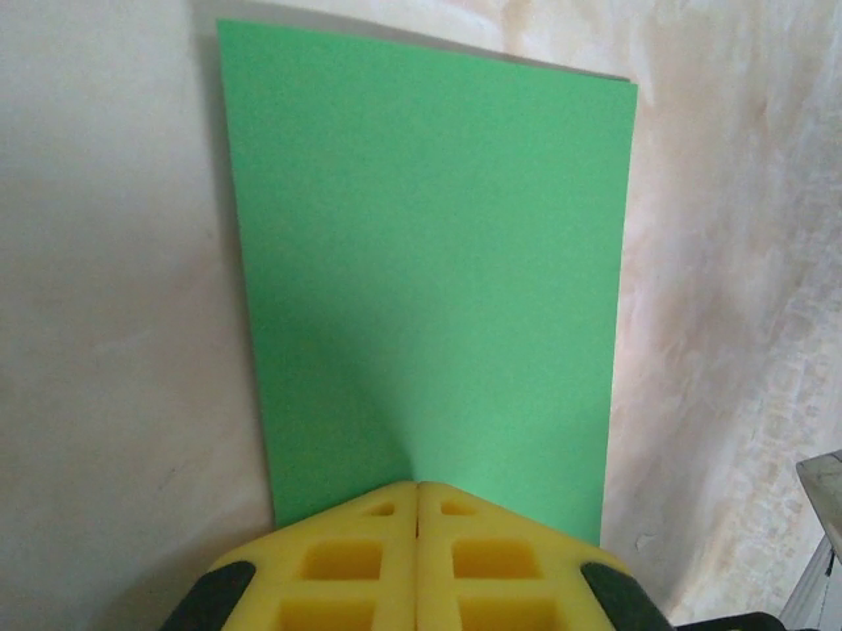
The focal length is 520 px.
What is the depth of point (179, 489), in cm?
6.6
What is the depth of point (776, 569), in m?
0.36
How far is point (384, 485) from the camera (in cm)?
8.8
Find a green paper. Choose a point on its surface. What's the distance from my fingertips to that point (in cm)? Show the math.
Where the fingertips would meet: pixel (416, 508), depth ~ 9.4 cm
Green paper: pixel (430, 196), depth ~ 8.3 cm
Forward = object depth - fingertip depth = 8.3 - 9.4 = -1.1 cm
Right of the fingertips ~ 0.2 cm
Down from the fingertips ~ -5.4 cm
Straight-line distance = sqrt(forward**2 + right**2 + down**2) = sqrt((-1.1)**2 + 0.2**2 + (-5.4)**2) = 5.5 cm
